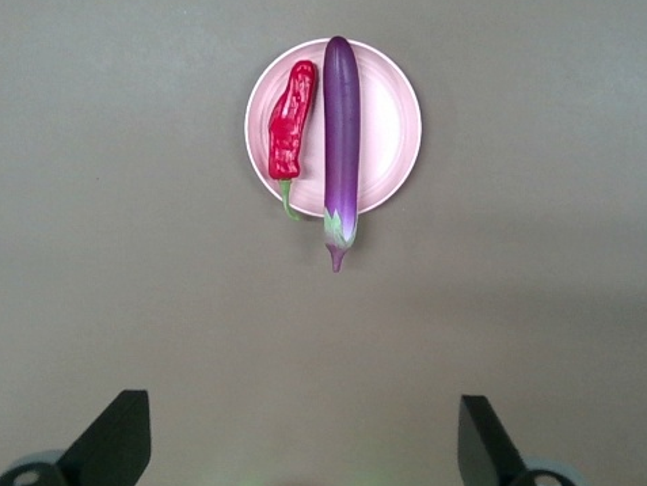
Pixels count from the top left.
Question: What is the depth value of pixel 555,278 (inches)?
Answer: approximately 24.6 inches

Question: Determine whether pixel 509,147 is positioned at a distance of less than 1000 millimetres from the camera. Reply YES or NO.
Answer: YES

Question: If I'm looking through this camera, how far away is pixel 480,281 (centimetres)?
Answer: approximately 63.3 centimetres

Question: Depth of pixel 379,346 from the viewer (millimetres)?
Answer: approximately 661 millimetres

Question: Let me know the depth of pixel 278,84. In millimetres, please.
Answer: approximately 590 millimetres

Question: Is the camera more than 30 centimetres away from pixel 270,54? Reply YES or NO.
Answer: YES

